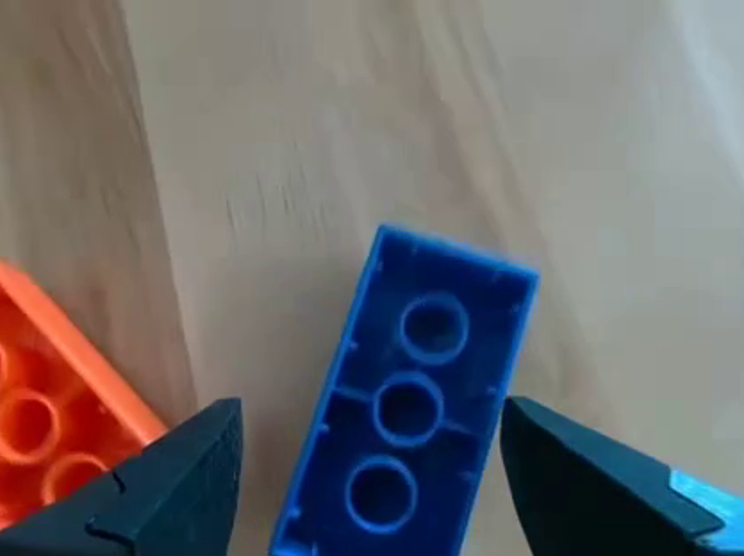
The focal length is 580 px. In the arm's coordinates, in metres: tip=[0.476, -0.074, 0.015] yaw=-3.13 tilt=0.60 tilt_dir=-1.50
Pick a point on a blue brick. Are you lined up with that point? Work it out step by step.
Blue brick: pixel (405, 419)
Spot straight below the gripper: (379, 419)
Offset right in the picture ≈ 0.005 m
Offset up in the picture ≈ 0.000 m
Picture right, in the arm's axes = (cos(yaw), sin(yaw)) = (cos(-3.13), sin(-3.13)) = (-1.000, -0.012)
Picture up, in the arm's axes = (-sin(yaw), cos(yaw)) = (0.012, -1.000)
Move = offset right * picture right + offset up * picture up = 0.005 * (-1.000, -0.012) + 0.000 * (0.012, -1.000) = (-0.005, 0.000) m
Goal = tip + move = (0.476, -0.074) + (-0.005, 0.000) = (0.471, -0.074) m
Length of the move = sqrt((-0.005)^2 + 0.000^2) = 0.005 m
Lined up (within 0.02 m)? 0.005 < 0.02, so yes
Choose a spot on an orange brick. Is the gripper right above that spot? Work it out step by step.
Orange brick: pixel (9, 410)
Spot straight below the gripper: (379, 419)
Offset right in the picture ≈ -0.070 m
Offset up in the picture ≈ 0.002 m
Picture right, in the arm's axes = (cos(yaw), sin(yaw)) = (cos(-3.13), sin(-3.13)) = (-1.000, -0.012)
Picture up, in the arm's axes = (-sin(yaw), cos(yaw)) = (0.012, -1.000)
Move = offset right * picture right + offset up * picture up = -0.070 * (-1.000, -0.012) + 0.002 * (0.012, -1.000) = (0.070, -0.001) m
Goal = tip + move = (0.476, -0.074) + (0.070, -0.001) = (0.546, -0.075) m
Length of the move = sqrt(0.070^2 + (-0.001)^2) = 0.070 m
Lined up (within 0.02 m)? 0.070 >= 0.02, so no
